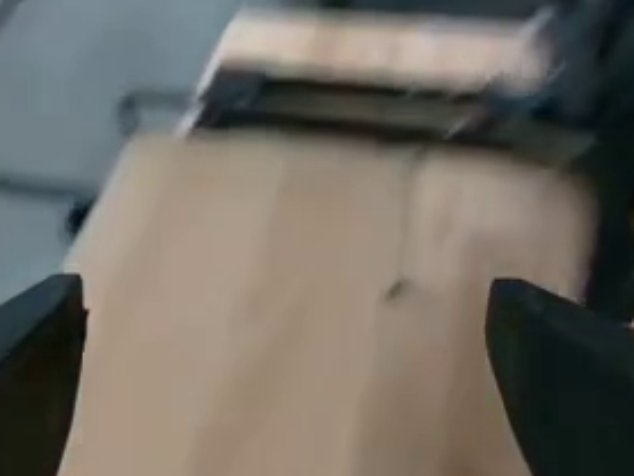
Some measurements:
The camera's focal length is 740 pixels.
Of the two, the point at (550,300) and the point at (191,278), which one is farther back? The point at (191,278)
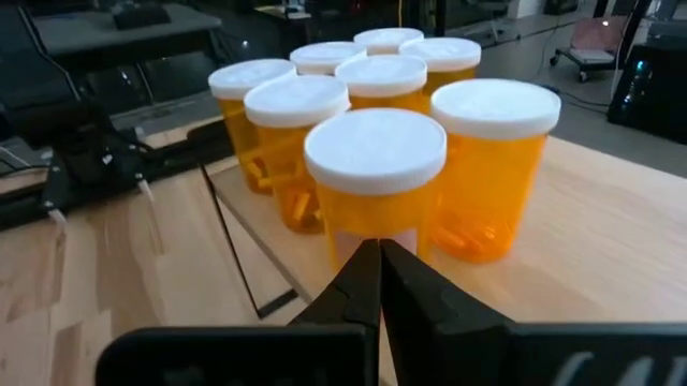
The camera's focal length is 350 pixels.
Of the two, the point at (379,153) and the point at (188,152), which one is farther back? The point at (188,152)
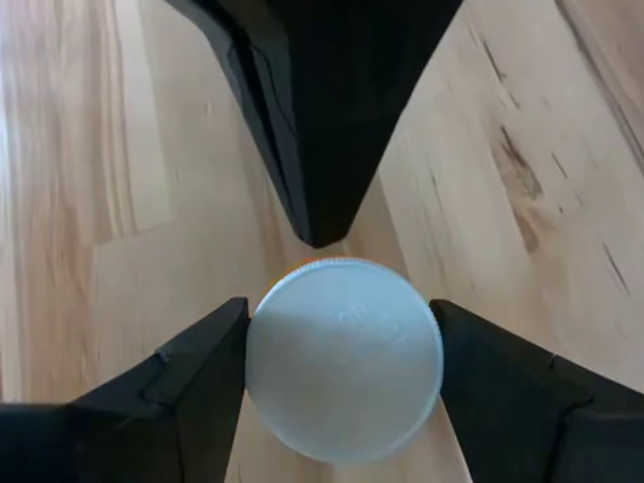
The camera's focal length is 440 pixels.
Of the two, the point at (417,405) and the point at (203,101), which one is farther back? The point at (203,101)
